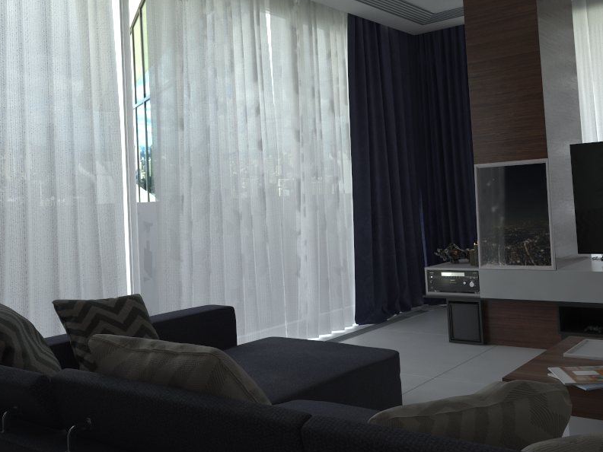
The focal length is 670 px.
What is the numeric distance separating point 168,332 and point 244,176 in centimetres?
156

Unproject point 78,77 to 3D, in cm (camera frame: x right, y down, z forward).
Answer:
(-120, -79, 356)

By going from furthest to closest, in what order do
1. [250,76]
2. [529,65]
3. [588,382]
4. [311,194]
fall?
[311,194]
[250,76]
[529,65]
[588,382]

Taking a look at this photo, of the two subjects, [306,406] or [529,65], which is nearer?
[306,406]

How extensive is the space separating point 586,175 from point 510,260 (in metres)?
0.72

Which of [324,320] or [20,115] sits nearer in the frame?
[20,115]

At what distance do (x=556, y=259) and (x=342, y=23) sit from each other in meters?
2.52

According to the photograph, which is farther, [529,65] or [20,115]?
[529,65]

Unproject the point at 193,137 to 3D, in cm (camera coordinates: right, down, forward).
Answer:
(-67, -55, 418)

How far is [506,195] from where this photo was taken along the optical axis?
4.39 metres

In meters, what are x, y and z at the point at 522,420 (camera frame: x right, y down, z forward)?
(0.40, 0.35, 1.26)

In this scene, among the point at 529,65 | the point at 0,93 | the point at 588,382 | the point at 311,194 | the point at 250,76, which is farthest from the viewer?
the point at 311,194

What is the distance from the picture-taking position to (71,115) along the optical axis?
3.51m

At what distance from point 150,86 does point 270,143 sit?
1086 mm

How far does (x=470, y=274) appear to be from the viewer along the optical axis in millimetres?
4617

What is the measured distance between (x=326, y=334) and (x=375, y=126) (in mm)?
1840

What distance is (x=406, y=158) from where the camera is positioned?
6.09 m

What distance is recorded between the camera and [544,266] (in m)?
4.24

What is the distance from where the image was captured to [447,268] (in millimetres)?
4707

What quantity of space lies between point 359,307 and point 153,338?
2858 millimetres

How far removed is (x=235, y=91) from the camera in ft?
14.3

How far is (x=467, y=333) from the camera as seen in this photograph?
4.59 m

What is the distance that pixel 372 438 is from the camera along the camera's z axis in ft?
3.86
